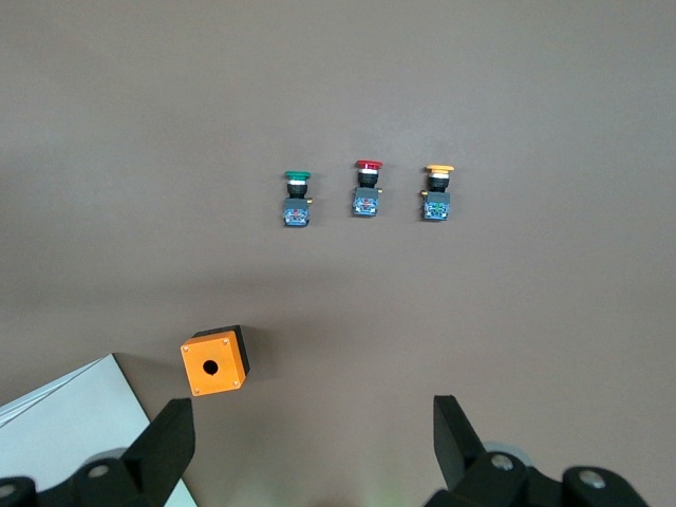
* **the point at <398, 432> camera depth:** 66 centimeters
* **the point at <501, 461> camera depth:** 10 centimeters
* **the point at <640, 288> camera depth:** 62 centimeters
